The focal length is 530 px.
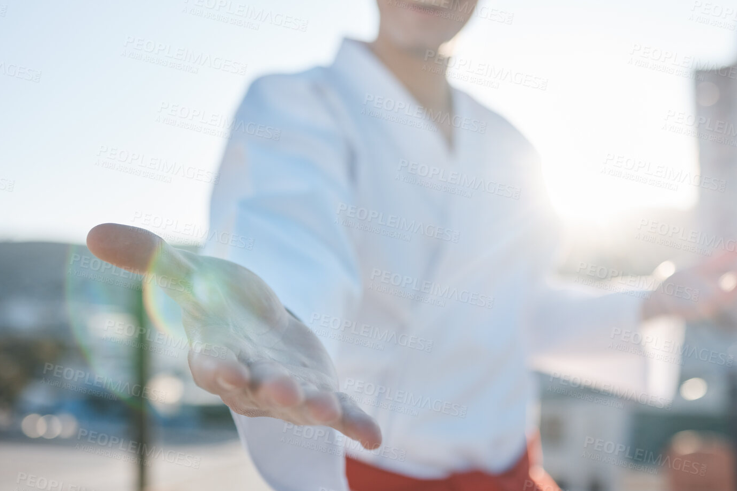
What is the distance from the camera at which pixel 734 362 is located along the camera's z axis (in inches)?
130

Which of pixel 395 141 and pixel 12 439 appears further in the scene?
pixel 12 439

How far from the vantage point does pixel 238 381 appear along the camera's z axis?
1.49ft

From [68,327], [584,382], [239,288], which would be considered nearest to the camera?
[239,288]

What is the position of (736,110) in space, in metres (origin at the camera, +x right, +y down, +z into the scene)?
(5.65, -2.09, 7.79)

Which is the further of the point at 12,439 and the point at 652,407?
the point at 12,439

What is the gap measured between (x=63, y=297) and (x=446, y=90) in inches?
1245

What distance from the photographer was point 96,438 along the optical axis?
533 cm

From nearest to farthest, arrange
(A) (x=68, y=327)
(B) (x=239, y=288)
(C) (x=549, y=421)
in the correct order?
(B) (x=239, y=288) → (C) (x=549, y=421) → (A) (x=68, y=327)

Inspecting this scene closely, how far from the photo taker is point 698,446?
136 inches

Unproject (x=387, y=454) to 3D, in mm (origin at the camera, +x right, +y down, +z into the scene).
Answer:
(38, 403, 1034)

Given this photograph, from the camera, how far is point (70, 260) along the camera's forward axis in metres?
2.17

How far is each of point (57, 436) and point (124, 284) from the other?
8547 millimetres

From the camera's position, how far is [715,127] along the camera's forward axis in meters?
7.06

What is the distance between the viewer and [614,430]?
537 centimetres

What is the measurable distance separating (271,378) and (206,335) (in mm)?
92

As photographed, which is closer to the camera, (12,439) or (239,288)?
(239,288)

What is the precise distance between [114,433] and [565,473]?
872 cm

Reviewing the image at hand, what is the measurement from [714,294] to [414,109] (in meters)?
0.95

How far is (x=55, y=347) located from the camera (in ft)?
63.0

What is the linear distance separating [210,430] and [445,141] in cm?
1378

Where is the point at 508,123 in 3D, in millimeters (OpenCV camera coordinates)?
(362, -318, 1348)

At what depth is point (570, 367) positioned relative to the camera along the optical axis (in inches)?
64.1
